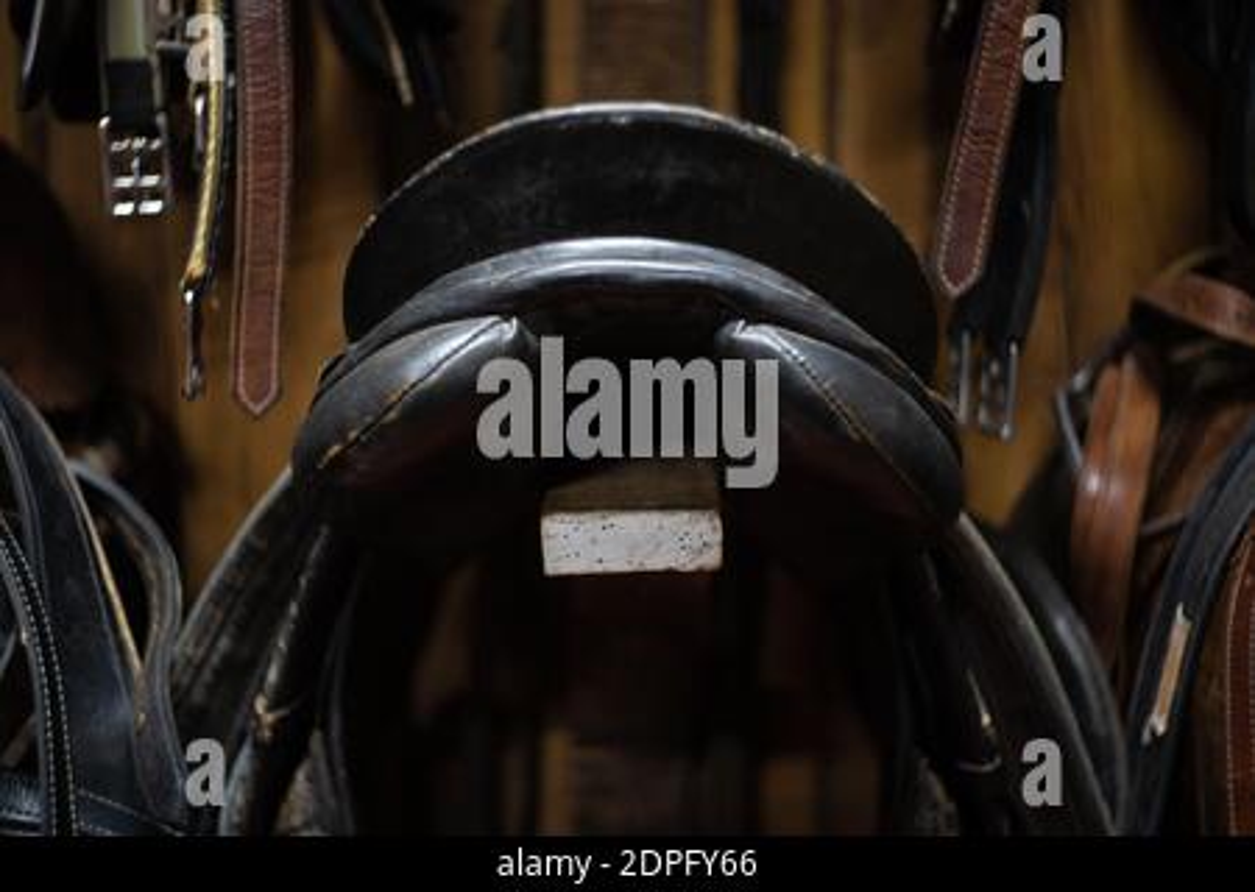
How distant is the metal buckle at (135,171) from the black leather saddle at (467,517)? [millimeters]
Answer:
Close to 281mm.
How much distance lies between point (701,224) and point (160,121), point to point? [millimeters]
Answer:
It comes to 314mm.
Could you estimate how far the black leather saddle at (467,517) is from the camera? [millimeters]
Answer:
The depth is 1073mm.
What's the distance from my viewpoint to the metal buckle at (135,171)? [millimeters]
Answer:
Around 1165mm.
